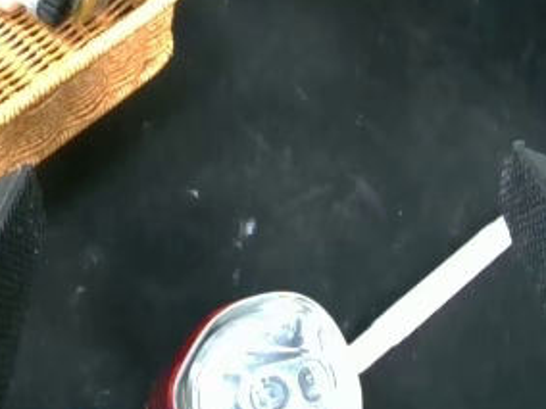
Estimate the camera's range to point (297, 2). Answer in m. Return JSON.
Answer: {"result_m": 0.403}
Length of the straight line joining point (479, 202) and point (533, 43)? Answer in m. Return JSON.
Answer: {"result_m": 0.133}
From the camera's point of view, is point (368, 229) more than 0.81 m away? Return JSON.
Answer: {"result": false}
Work out how far point (58, 139) is from the camera's viewpoint. Answer in m. Return JSON.
Answer: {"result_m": 0.320}
